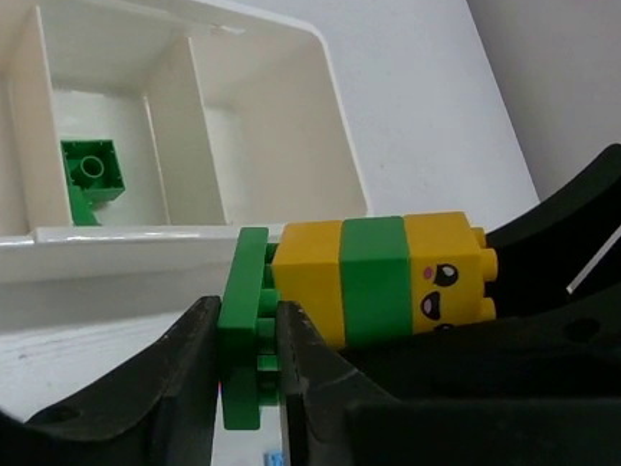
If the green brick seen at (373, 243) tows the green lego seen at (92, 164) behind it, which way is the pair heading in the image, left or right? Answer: Right
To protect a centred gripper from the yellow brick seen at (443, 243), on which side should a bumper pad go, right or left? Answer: Right
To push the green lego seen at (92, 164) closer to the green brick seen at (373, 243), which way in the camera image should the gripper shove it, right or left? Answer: Right
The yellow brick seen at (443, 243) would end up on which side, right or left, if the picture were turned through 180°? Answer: Left
